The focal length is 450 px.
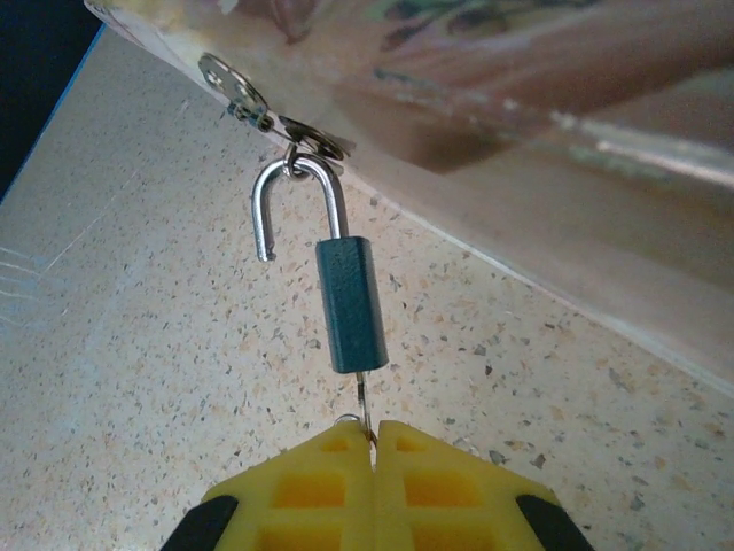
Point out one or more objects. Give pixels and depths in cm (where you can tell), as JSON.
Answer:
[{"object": "padlock", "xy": [350, 304], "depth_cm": 8.9}, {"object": "key", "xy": [362, 402]}, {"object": "pink tin", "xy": [539, 69]}]

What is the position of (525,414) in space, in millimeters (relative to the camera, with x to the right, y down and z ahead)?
(38, 32, 107)

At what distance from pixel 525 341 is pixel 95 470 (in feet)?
0.676

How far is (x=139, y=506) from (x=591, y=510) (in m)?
0.170

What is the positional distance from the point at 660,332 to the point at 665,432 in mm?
20

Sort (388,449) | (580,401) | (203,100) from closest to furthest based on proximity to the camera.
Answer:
(388,449) < (580,401) < (203,100)

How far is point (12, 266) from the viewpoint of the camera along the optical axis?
1.349ft

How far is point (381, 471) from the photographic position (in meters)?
0.070

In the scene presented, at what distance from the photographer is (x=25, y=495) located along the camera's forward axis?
0.785ft

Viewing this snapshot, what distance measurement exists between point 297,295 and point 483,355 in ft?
0.252

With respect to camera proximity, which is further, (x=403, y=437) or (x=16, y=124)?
(x=16, y=124)

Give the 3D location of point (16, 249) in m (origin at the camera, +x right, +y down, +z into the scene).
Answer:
(-0.334, -0.029, 0.421)

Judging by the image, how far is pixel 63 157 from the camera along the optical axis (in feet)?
1.425

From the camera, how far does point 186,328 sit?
20.4 centimetres

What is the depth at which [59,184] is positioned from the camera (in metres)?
0.413

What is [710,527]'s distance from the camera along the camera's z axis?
3.21 inches

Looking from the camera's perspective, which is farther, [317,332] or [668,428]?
[317,332]

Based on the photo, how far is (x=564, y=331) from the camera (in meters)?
0.108
